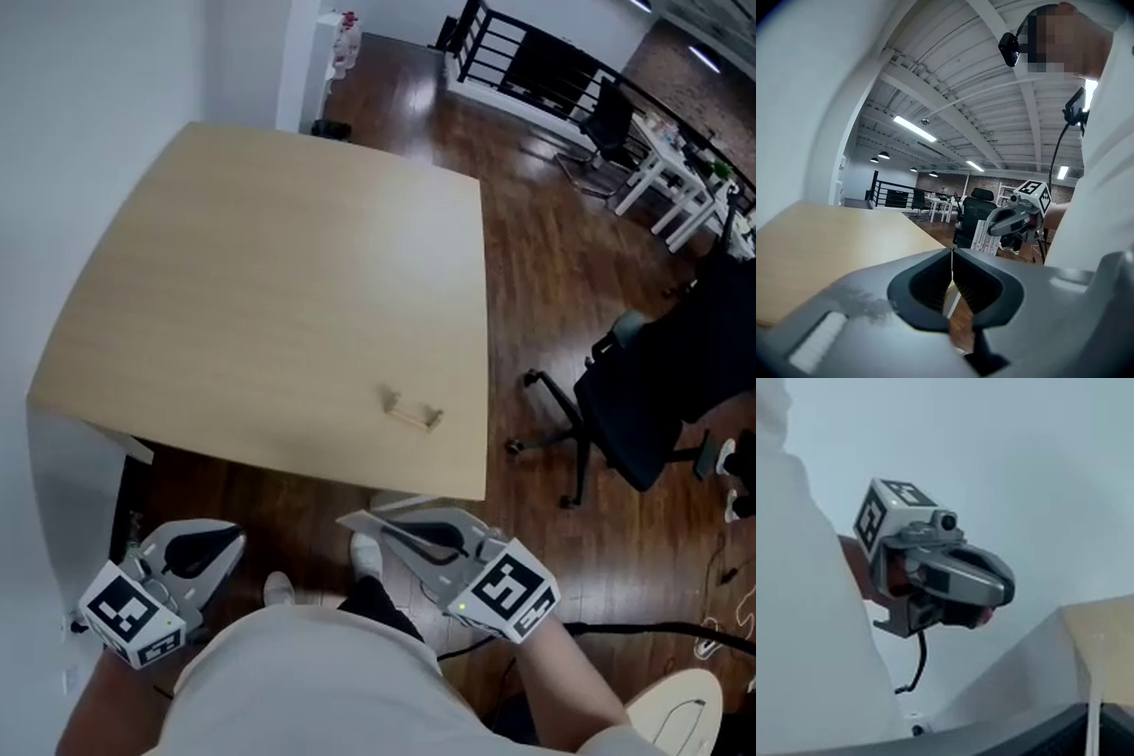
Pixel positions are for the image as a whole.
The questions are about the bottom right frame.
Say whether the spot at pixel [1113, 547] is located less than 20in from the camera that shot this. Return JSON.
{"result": false}
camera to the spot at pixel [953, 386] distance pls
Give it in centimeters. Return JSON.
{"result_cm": 75.4}
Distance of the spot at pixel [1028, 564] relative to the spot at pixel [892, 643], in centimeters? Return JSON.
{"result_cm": 52.3}
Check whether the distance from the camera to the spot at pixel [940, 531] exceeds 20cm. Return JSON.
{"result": true}
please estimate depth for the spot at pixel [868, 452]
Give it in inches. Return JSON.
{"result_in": 33.8}
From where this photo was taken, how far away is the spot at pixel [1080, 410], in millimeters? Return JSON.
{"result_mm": 680}
